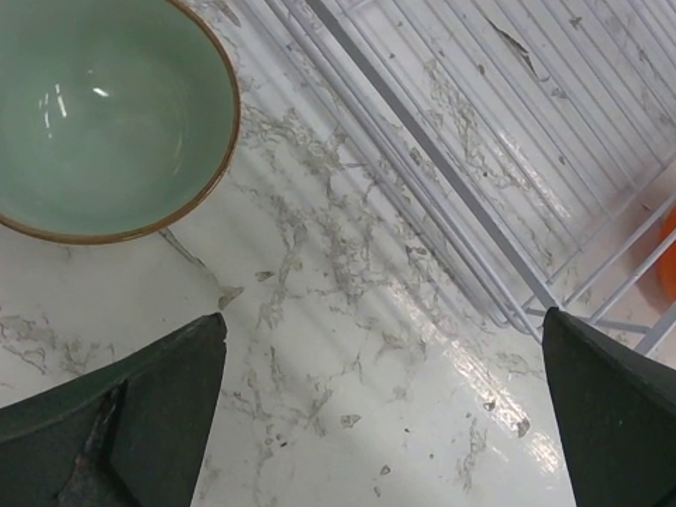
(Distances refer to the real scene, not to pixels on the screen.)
Query: What is the distance between the spot at pixel 182,464 and the spot at pixel 537,247, measured point to point? Roughly is fine. Tell me briefly.
Result: Roughly 0.27 meters in a straight line.
Query: Please report the distance between the lens and the spot at pixel 537,247. Roughly is fine. Tell me briefly.
Result: Approximately 0.33 meters.
Query: distance from camera to the spot at pixel 104,178? Roughly is fine. Tell me briefly.
Result: It's about 0.29 meters away.
Query: which of the spot at pixel 6,272 and the spot at pixel 618,182 does the camera see from farther away
Tell me briefly.
Result: The spot at pixel 618,182 is deeper.
